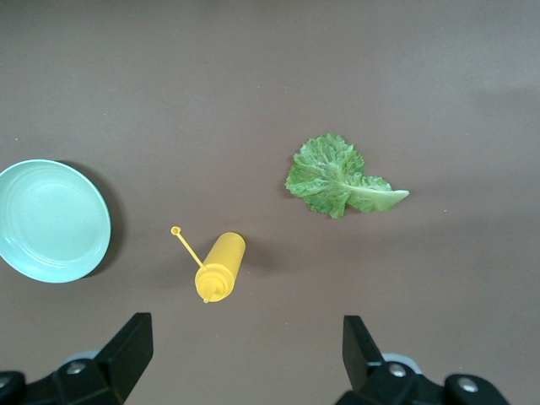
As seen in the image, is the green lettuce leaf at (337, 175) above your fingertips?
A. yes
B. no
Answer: A
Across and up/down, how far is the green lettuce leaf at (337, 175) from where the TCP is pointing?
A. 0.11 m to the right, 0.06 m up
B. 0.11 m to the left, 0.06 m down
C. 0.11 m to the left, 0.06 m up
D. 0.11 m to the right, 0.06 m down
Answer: A
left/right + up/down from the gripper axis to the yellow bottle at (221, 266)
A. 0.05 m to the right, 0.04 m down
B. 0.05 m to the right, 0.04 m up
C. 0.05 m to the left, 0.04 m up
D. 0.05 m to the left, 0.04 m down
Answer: D
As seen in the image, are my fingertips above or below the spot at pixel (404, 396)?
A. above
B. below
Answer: A
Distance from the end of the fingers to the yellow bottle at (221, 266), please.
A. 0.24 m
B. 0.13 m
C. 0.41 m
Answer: A
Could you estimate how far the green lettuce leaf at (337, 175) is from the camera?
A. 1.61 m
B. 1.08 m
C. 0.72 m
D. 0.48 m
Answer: D
